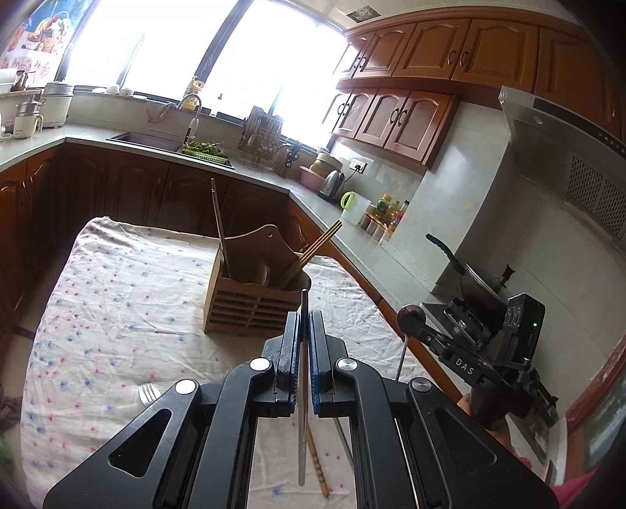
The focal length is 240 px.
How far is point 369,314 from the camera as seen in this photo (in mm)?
641

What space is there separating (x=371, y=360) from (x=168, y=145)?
167.1cm

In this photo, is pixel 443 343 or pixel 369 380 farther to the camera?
pixel 443 343

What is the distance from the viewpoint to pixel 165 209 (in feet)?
3.925

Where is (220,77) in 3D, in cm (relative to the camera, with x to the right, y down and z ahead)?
(-63.3, -141.0, 143.9)

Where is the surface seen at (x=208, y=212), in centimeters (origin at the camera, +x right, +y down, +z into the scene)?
(-53.2, -25.9, 131.0)

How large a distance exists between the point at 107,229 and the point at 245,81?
5.707ft

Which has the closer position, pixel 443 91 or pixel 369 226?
pixel 443 91

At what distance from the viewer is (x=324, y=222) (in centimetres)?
110.2

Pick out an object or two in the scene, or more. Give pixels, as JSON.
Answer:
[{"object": "metal utensil", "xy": [302, 391]}]

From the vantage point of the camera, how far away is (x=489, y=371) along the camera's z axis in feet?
0.457

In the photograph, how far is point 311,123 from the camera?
1.923 meters

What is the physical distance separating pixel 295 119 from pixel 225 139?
2.242ft

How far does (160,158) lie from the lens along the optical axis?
3.348 ft

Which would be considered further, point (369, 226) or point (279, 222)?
point (279, 222)

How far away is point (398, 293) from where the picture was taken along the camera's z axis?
2.404ft

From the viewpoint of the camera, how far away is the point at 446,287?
0.896 metres

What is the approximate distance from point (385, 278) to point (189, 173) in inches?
42.72
